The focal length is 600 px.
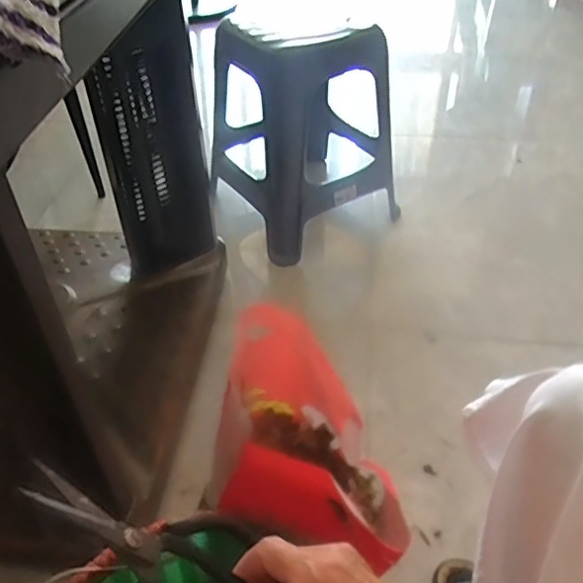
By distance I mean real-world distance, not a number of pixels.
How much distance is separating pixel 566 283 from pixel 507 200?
0.908 feet

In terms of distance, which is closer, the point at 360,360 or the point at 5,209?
the point at 5,209

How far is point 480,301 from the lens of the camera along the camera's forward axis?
1.23 m

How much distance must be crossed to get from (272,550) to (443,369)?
77.1 cm

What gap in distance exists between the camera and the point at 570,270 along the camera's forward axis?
1269 mm

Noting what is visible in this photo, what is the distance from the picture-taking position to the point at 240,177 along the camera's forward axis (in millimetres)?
1294

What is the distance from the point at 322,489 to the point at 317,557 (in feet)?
0.41

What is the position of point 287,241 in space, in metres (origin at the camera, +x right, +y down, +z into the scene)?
(-0.010, -0.107, 1.285)

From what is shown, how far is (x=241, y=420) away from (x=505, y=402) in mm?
247

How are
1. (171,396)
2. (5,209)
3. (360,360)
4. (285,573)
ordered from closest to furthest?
1. (285,573)
2. (5,209)
3. (171,396)
4. (360,360)

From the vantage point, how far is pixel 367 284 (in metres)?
1.26

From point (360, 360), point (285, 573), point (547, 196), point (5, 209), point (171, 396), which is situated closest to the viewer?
point (285, 573)

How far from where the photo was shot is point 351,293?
1250 millimetres

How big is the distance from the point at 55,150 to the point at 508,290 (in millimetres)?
1142

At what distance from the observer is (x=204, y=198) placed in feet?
3.62

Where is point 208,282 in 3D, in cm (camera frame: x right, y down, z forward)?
(-15.5, -1.7, 110.5)

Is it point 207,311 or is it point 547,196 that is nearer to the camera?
point 207,311

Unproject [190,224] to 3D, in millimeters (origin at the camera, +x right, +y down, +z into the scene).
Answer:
(-186, -123, 1098)

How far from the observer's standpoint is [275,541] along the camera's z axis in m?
0.36

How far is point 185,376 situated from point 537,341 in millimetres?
664

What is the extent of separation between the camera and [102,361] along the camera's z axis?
961 mm

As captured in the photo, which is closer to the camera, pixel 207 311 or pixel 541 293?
pixel 207 311

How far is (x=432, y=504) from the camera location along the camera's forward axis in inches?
34.31
